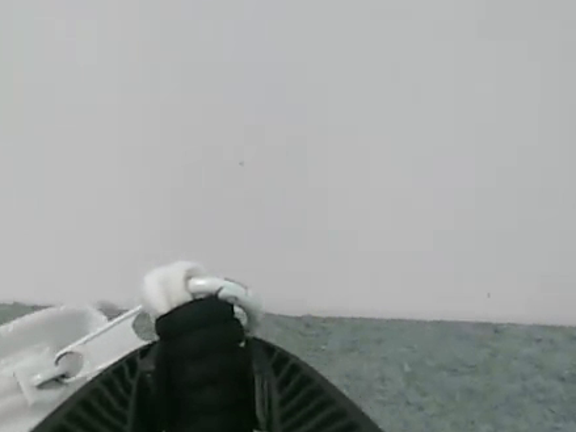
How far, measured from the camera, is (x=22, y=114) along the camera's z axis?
1.312 feet

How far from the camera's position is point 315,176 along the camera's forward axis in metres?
0.438

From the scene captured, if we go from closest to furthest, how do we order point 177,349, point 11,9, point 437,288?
point 177,349, point 11,9, point 437,288

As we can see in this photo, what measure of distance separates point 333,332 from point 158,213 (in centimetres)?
16.1

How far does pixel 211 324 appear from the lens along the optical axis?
12.1 centimetres

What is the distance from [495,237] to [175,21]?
0.942 ft

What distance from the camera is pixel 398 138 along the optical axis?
43.3 centimetres

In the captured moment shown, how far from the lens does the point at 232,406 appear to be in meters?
0.119

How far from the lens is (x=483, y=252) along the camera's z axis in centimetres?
47.5

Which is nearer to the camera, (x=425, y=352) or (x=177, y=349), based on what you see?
(x=177, y=349)

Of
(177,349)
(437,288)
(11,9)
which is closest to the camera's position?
(177,349)

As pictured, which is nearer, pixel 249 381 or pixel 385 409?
pixel 249 381

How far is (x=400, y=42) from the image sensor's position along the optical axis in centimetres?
40.6

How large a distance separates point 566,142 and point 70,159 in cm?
35.5

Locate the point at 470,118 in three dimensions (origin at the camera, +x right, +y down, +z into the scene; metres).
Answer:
(0.129, -0.069, 0.430)

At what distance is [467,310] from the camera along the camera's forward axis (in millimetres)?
490

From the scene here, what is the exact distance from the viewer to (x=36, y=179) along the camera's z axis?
418 mm

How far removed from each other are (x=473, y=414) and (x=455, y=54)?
238 mm

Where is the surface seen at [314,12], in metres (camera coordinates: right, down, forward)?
(0.017, -0.133, 0.393)

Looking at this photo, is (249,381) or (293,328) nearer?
(249,381)

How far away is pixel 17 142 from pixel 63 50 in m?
0.075

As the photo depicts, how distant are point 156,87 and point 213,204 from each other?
0.092 m

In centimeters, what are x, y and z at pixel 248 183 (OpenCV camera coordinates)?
(-2.9, -2.4, 43.3)
